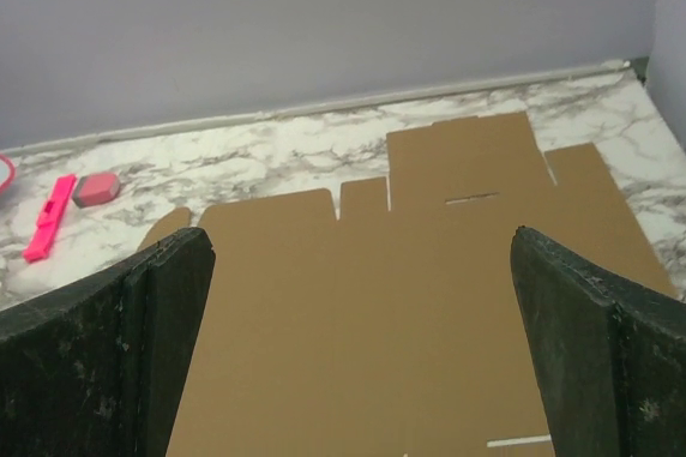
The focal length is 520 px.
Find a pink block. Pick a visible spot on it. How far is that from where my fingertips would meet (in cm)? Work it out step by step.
Where the fingertips would meet: pixel (359, 238), depth ≈ 14.9 cm
Pink block: pixel (96, 190), depth ≈ 68.2 cm
Forward = object depth - fingertip depth = 68.2 - 14.9 = 53.3 cm
Right of the fingertips ≈ -36.5 cm
Down from the fingertips ≈ 0.5 cm
Total distance = sqrt(forward^2 + right^2 + down^2) = sqrt(53.3^2 + (-36.5)^2 + 0.5^2) = 64.6 cm
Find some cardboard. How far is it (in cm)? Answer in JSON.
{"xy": [361, 352], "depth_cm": 46.0}
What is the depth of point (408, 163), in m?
0.64
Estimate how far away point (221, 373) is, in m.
0.47
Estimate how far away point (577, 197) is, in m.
0.55
